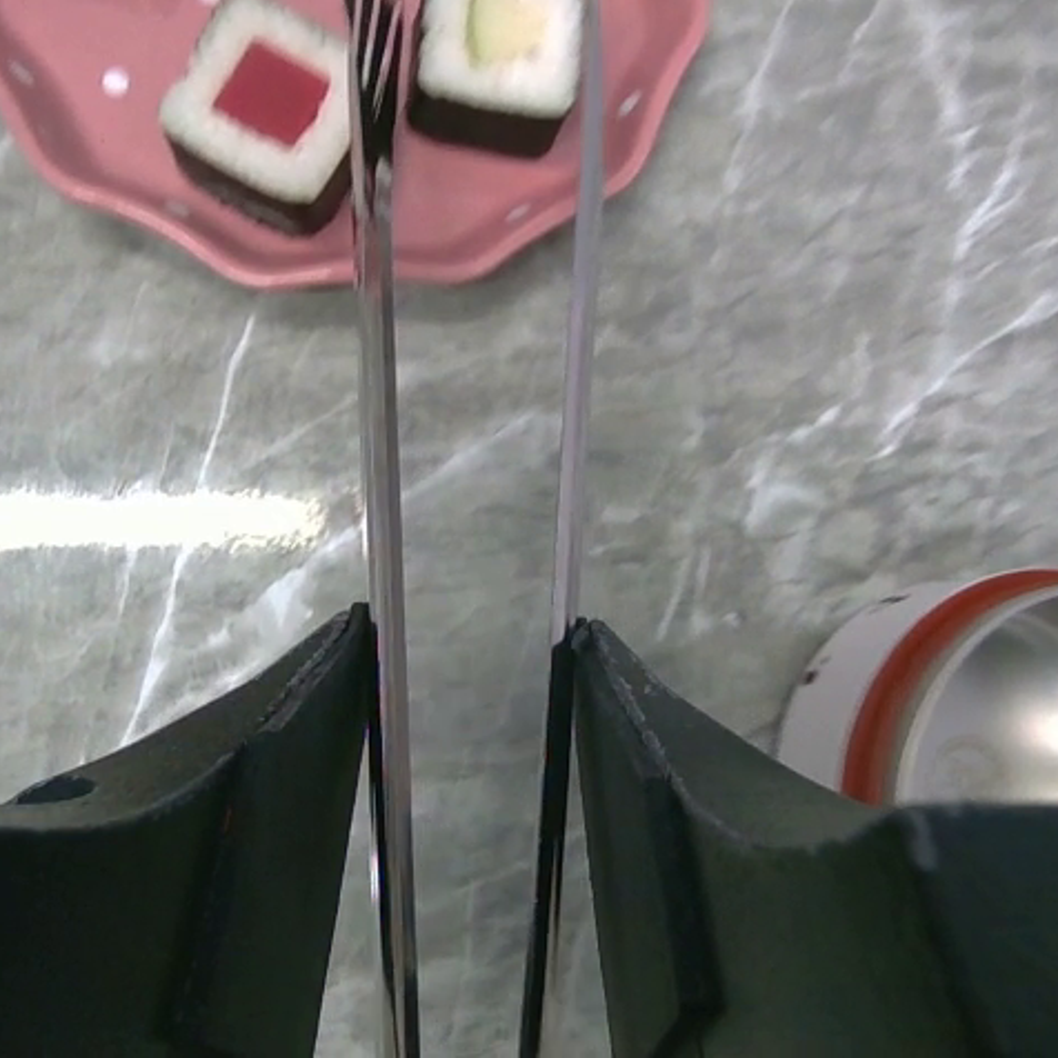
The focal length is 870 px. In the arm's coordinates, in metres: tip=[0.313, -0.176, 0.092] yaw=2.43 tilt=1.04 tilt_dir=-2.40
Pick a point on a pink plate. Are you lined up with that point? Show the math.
Pink plate: at (76, 67)
Where the gripper would land if lowered straight down: (421, 639)
Offset right in the picture ≈ -0.092 m
Offset up in the picture ≈ 0.140 m
Picture right, in the arm's axes = (cos(yaw), sin(yaw)) = (cos(2.43), sin(2.43)) = (-0.757, 0.653)
Picture up, in the arm's axes = (-sin(yaw), cos(yaw)) = (-0.653, -0.757)
Move = offset right × picture right + offset up × picture up = -0.092 × (-0.757, 0.653) + 0.140 × (-0.653, -0.757) = (-0.022, -0.166) m
Target = tip + move = (0.313, -0.176) + (-0.022, -0.166) = (0.291, -0.342) m
Length of the move = √((-0.022)² + (-0.166)²) = 0.167 m
Lined up (within 0.02 m)? 0.167 ≥ 0.02, so no
